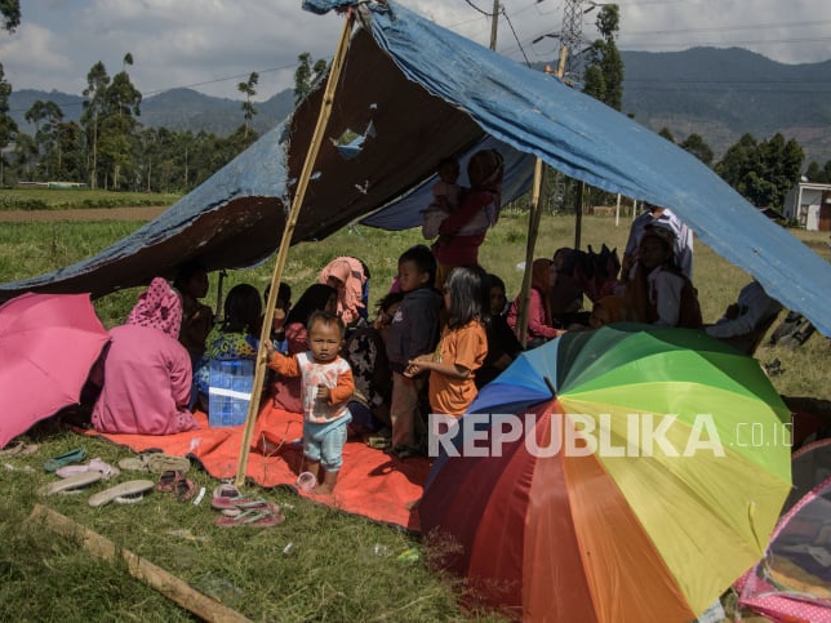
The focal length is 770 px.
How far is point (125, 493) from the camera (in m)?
4.414
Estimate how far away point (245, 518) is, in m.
4.160
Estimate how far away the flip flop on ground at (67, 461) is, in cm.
497.5
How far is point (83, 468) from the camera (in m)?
4.828
